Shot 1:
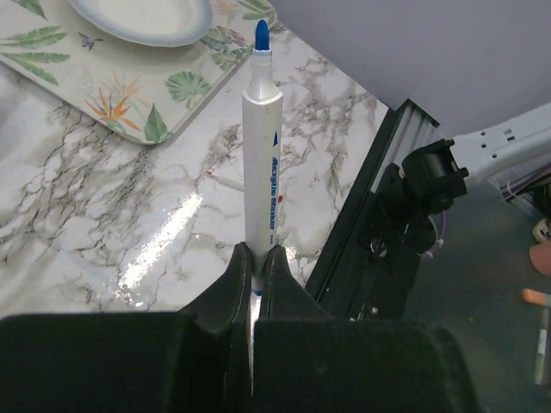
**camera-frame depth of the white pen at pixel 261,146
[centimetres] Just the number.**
10.6

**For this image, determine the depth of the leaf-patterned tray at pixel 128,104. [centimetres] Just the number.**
45.2

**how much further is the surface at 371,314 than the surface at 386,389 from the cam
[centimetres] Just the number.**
43.7

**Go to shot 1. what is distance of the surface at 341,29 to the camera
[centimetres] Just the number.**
69.1

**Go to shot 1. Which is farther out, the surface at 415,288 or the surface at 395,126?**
surface at 395,126

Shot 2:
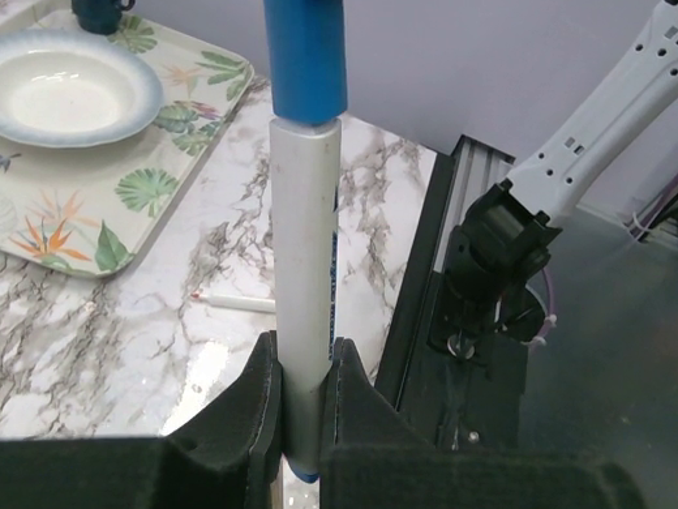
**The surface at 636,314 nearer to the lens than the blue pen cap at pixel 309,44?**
no

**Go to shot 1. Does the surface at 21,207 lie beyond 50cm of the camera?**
no

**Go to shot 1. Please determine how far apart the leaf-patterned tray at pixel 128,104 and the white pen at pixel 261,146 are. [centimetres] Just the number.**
41.6

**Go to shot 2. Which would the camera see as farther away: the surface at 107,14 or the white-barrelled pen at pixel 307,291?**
surface at 107,14

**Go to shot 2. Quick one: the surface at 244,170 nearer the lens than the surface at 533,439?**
no

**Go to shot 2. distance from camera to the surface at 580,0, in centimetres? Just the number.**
64.7

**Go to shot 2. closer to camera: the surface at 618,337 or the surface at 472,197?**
surface at 618,337

